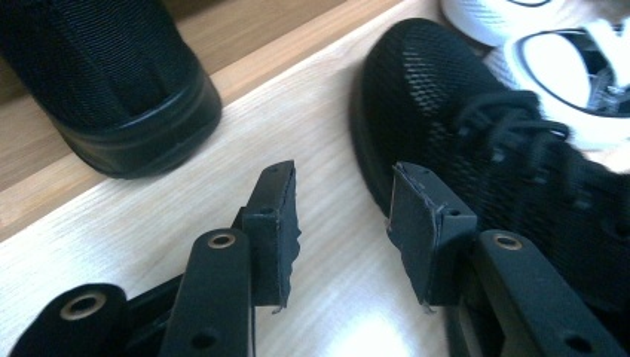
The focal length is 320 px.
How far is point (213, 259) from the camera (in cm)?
6.6
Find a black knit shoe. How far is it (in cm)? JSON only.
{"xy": [98, 55], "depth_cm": 12.6}
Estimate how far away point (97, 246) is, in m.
0.176
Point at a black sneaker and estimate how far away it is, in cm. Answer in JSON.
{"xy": [440, 119], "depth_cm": 15.8}
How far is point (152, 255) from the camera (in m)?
0.177
